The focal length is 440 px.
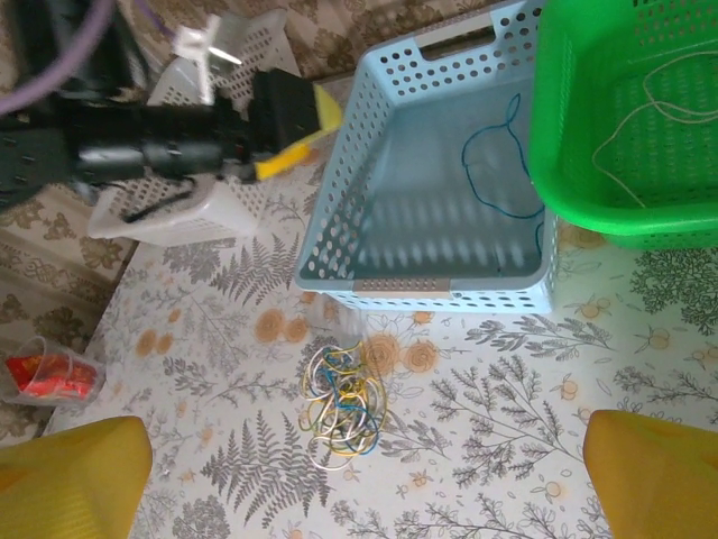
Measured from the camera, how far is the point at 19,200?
0.271 metres

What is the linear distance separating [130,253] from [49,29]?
57.3cm

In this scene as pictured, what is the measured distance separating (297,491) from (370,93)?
1.351 ft

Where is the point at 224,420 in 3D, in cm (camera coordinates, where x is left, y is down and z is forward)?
(14.4, 15.9, 45.8)

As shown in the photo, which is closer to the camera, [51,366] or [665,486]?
[665,486]

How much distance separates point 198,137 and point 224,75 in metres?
0.061

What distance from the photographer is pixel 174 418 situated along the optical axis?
0.497 meters

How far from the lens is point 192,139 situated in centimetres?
33.0

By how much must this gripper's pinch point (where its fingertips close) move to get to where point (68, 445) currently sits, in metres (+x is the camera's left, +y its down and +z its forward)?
(0.053, -0.004, -0.016)

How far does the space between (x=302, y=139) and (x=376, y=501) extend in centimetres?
28.5

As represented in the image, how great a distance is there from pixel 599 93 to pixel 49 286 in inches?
31.03

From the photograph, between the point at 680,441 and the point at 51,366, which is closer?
the point at 680,441

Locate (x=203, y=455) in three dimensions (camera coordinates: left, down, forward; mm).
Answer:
(165, 193, 452)

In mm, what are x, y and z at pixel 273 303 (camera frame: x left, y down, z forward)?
(101, 39, 500)

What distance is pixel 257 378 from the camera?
1.517ft

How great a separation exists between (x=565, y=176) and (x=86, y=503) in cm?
32.0

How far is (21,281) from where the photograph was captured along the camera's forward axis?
2.138ft

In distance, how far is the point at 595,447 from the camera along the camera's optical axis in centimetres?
9.1

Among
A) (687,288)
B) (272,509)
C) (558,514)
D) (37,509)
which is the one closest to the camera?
(37,509)

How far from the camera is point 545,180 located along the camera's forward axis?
0.287 m

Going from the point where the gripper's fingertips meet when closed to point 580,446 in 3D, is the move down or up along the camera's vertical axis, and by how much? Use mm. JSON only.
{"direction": "down", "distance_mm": 84}

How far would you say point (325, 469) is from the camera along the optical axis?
37.5cm

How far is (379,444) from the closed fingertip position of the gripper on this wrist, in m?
0.293

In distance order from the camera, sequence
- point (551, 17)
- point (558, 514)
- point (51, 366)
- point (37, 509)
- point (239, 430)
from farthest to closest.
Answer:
point (51, 366) → point (239, 430) → point (551, 17) → point (558, 514) → point (37, 509)

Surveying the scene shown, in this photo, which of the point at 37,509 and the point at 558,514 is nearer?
the point at 37,509

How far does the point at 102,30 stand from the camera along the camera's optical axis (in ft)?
0.947

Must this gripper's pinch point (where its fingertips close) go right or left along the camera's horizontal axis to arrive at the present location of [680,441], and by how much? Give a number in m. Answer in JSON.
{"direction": "right", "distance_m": 0.053}
